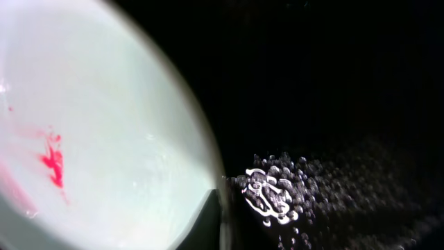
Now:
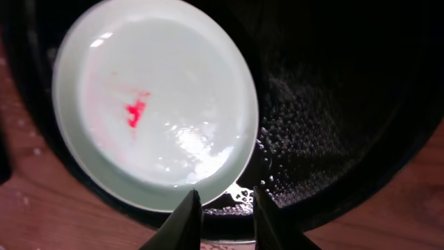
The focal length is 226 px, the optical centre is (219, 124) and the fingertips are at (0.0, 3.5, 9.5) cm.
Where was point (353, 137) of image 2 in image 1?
[427, 180]
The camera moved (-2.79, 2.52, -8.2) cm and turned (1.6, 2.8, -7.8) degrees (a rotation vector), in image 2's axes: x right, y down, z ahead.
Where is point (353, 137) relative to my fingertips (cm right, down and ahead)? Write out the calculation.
Same point in image 1: (427, 180)
Lens distortion: small
Corrected for the turn = (427, 180) rotated by (-1.6, -2.8, 7.8) degrees = (400, 210)
Shift in y = 210 - 137 = 73 px
Pixels from centre = 210 - 124 = 86 px
Depth = (focal length · move down - pixels from centre · move ahead) / shift = (226 · 2.52 - 86 · (-8.2)) / 73 = (569.52 - (-705.2)) / 73 = 1274.72 / 73 = 17.5 cm
Right of the camera = (x - centre x) · depth / focal length = (353 - 219) · 17.5 / 226 = 10.4 cm
Down from the camera = (y - centre y) · depth / focal length = (137 - 124) · 17.5 / 226 = 1.0 cm
From the fingertips = (right, down, depth) - fingertips = (10.4, 1.0, 17.5) - (0.0, 3.5, 9.5) = (10.4, -2.5, 8.0) cm
Between the fingers? no
